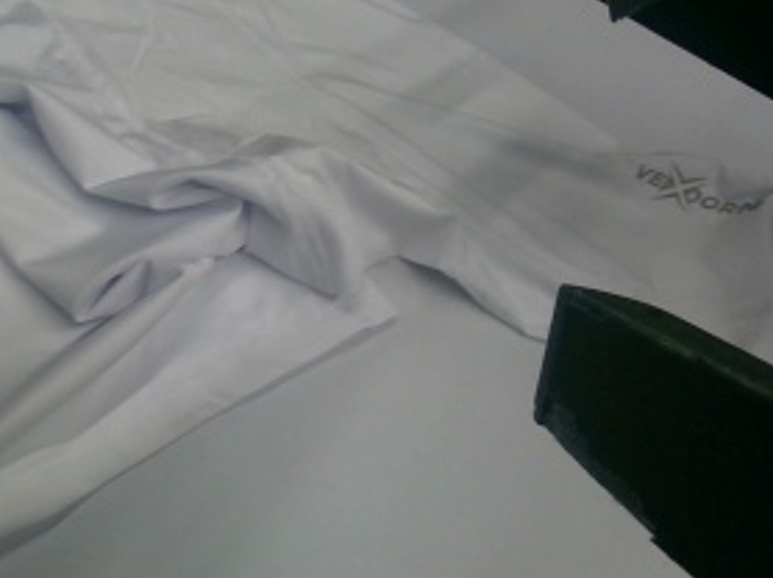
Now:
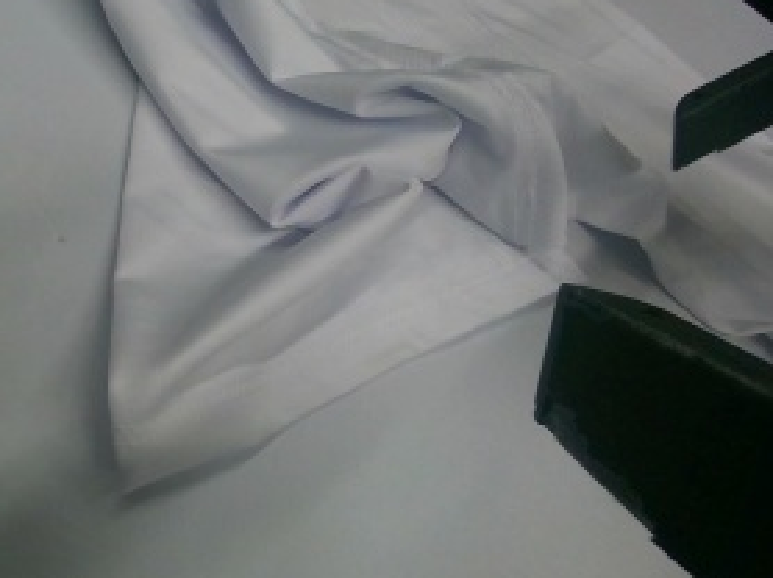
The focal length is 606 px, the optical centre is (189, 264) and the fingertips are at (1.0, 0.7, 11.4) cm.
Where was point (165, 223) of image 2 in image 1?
out of view
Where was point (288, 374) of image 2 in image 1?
[90, 449]
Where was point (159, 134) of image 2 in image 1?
out of view
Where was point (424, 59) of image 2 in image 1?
[227, 143]
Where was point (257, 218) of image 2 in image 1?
[66, 316]
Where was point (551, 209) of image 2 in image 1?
[340, 262]
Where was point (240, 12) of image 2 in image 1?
[52, 133]
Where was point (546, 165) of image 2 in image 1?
[323, 227]
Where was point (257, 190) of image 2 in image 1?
[63, 292]
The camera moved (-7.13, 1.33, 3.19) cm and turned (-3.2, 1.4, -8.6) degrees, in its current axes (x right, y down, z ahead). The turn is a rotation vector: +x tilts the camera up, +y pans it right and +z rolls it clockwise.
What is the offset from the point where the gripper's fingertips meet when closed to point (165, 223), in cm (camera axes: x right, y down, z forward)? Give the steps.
Same point in image 1: out of view, so can't triangulate
Depth by eye ≈ 17.7 cm
Right of the camera = (x − centre x) × depth ÷ focal length = (165 − 189) × 17.7 ÷ 606 = -0.7 cm
Down from the camera = (y − centre y) × depth ÷ focal length = (223 − 264) × 17.7 ÷ 606 = -1.2 cm
Offset = (right, down, depth) − fingertips = (-0.7, -1.2, 17.7) − (1.0, 0.7, 11.4) = (-1.7, -1.9, 6.3) cm
Between the fingers? no
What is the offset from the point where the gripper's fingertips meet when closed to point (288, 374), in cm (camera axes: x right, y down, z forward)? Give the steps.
Same point in image 1: (90, 449)
Lens distortion: small
Corrected for the turn = (90, 449) rotated by (3.2, -1.4, 8.6) degrees = (53, 396)
Shift in x = 53 − 288 = -235 px
Pixels from centre = 53 − 189 = -136 px
Depth = (focal length × move right − pixels from centre × move ahead) ÷ shift = (606 × (-7.13) − (-136) × 3.19) ÷ (-235) = (-4320.78 − (-433.84)) ÷ (-235) = -3886.94 ÷ (-235) = 16.5 cm
Right of the camera = (x − centre x) × depth ÷ focal length = (288 − 189) × 16.5 ÷ 606 = 2.7 cm
Down from the camera = (y − centre y) × depth ÷ focal length = (374 − 264) × 16.5 ÷ 606 = 3.0 cm
Offset = (right, down, depth) − fingertips = (2.7, 3.0, 16.5) − (1.0, 0.7, 11.4) = (1.7, 2.3, 5.1) cm
Between the fingers? no
